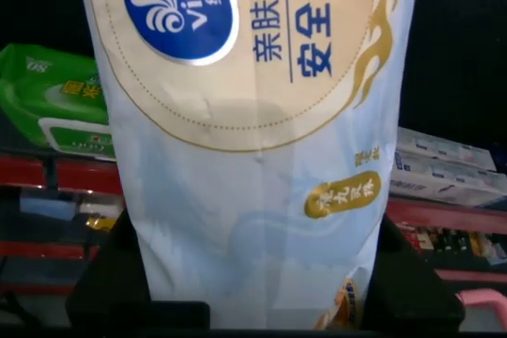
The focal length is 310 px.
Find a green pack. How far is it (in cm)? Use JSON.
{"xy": [40, 79], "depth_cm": 28.9}
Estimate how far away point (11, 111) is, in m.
0.291
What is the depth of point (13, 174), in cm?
36.9
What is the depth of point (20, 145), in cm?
36.6
